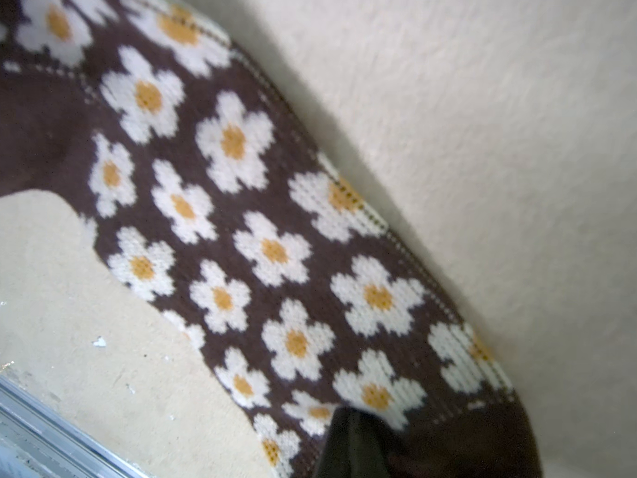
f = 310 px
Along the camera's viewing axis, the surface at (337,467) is 7 cm out.
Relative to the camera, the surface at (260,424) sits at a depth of 11 cm.
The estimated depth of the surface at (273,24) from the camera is 6 cm.
